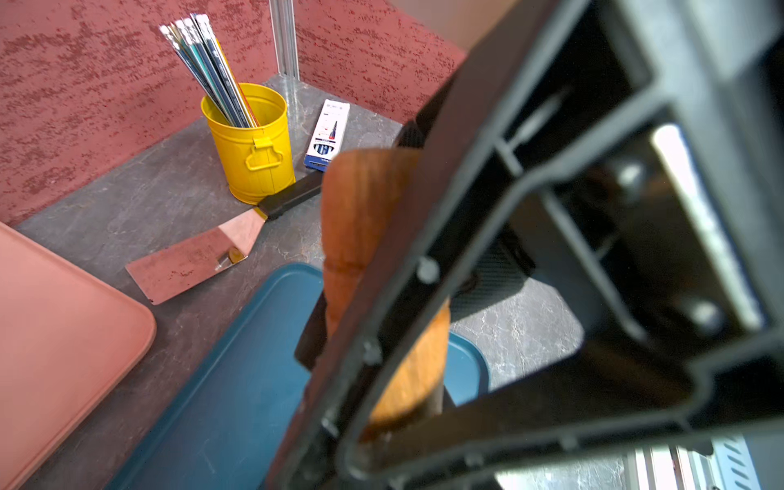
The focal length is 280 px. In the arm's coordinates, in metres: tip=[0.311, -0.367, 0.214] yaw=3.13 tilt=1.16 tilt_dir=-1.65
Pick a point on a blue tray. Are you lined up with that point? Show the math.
Blue tray: pixel (210, 443)
Spot straight below the gripper: (355, 450)
Offset right in the image ≈ -0.122 m
Offset up in the image ≈ 0.004 m
Image right, in the arm's axes = (cos(yaw), sin(yaw)) = (cos(3.13), sin(3.13)) = (-1.000, 0.012)
Image up, in the arm's axes = (-sin(yaw), cos(yaw)) = (-0.012, -1.000)
Move = offset right * image right + offset up * image up = -0.122 * (-1.000, 0.012) + 0.004 * (-0.012, -1.000) = (0.122, -0.005) m
New position = tip + move = (0.311, -0.367) + (0.122, -0.005) = (0.433, -0.372) m
Length of the move = sqrt(0.122^2 + (-0.005)^2) = 0.122 m
Lined up (within 0.02 m)? 0.122 >= 0.02, so no
